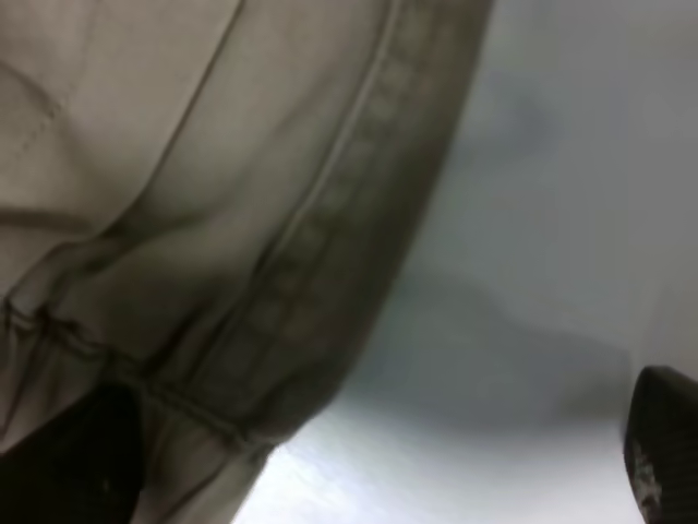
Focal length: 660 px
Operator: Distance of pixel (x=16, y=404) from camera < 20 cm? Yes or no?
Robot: yes
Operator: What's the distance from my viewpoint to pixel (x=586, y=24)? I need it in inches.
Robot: 4.3 in
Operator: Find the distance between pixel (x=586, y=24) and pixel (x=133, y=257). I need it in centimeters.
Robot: 8.4 cm
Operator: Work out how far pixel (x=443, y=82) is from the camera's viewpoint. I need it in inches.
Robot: 4.3 in
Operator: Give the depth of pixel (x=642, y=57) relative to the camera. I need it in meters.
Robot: 0.110 m
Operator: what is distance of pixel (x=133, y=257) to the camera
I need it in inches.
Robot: 4.4 in
